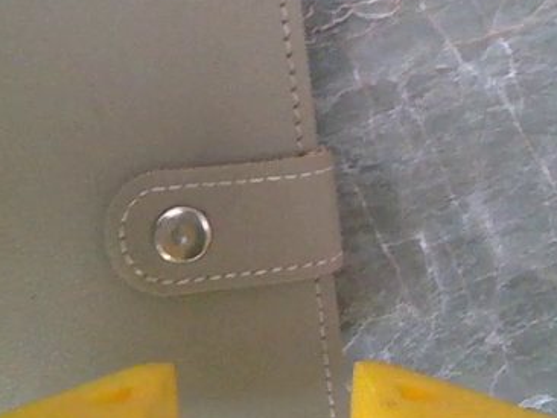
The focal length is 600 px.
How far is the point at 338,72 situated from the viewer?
0.373 feet

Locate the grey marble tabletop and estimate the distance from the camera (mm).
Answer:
(528, 34), 112 mm

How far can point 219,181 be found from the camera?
10.0 centimetres

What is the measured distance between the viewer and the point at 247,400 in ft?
0.383

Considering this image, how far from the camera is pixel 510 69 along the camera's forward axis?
0.374 ft

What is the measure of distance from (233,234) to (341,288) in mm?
33

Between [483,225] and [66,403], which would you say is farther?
[483,225]

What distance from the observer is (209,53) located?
0.324ft

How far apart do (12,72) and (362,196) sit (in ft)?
0.226

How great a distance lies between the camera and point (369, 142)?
0.385 ft

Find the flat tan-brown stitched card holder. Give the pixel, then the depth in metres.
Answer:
[73,110], 0.099 metres

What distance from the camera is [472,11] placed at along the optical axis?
111 millimetres

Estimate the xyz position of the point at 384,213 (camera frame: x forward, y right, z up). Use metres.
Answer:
(0.121, 0.021, -0.001)

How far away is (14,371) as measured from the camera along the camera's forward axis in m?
0.114

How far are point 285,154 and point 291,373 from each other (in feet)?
0.140

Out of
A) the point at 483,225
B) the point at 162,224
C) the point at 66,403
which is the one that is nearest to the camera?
the point at 66,403

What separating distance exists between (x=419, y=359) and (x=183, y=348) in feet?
0.168

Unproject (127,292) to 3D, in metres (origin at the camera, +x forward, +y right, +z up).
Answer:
(0.108, -0.027, -0.015)

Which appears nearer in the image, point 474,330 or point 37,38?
point 37,38
